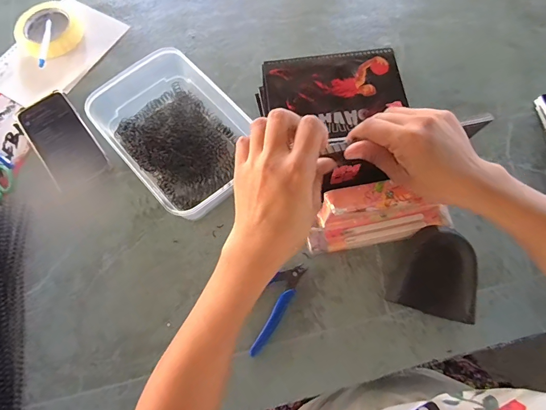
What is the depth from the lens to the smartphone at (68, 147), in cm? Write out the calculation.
Opposite edges: (38, 101), (87, 180)
Actual size parallel to the image plane ≈ 13.9 cm
Size in the image = sqrt((87 - 38)^2 + (180 - 101)^2) = 93 px
Focal length ≈ 360 px
Distance from the camera = focal length * actual size / size in the image = 360 * 13.9 / 93 = 53.8 cm
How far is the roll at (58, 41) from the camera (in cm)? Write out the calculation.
Opposite edges: (13, 30), (84, 30)
Actual size parallel to the image plane ≈ 12.2 cm
Size in the image = 84 - 13 = 71 px
Distance from the camera = focal length * actual size / size in the image = 360 * 12.2 / 71 = 61.9 cm
